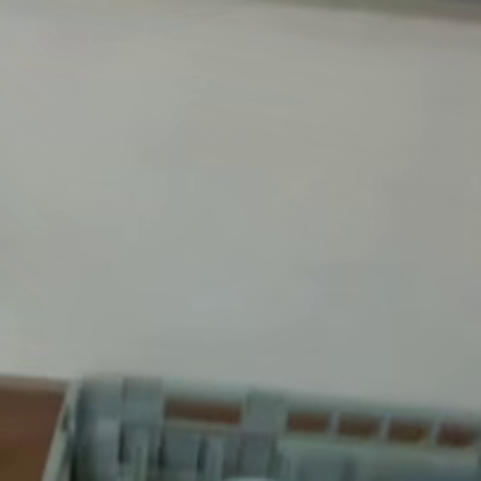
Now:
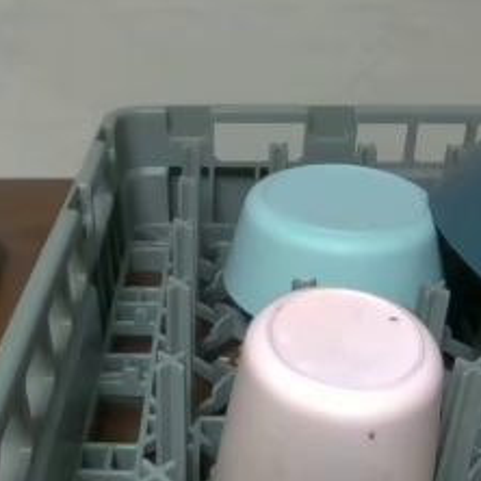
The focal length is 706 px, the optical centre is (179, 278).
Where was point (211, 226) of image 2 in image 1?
[156, 477]
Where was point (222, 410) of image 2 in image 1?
out of view
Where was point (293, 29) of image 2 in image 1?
[244, 285]
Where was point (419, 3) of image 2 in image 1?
[354, 277]
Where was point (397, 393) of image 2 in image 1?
out of view
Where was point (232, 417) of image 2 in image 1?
out of view
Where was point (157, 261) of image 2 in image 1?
out of view
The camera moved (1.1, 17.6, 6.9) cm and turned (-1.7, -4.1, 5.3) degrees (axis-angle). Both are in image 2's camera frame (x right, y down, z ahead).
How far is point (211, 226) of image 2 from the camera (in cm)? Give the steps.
In image 1: (156, 477)
Lens distortion: small
Without the rotation = (156, 477) rotated by (1.7, 4.1, -5.3) degrees = (224, 454)
Disparity in y = 454 - 226 = 228 px
Pixels from centre = 454 - 278 = 176 px
Depth = (focal length × move down - pixels from centre × move ahead) / disparity = (706 × 17.6 - 176 × 6.9) / 228 = (12425.6 - 1214.4) / 228 = 11211.2 / 228 = 49.2 cm
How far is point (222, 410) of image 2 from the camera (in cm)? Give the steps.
In image 1: out of view, so can't triangulate
Estimated depth ≈ 35.0 cm
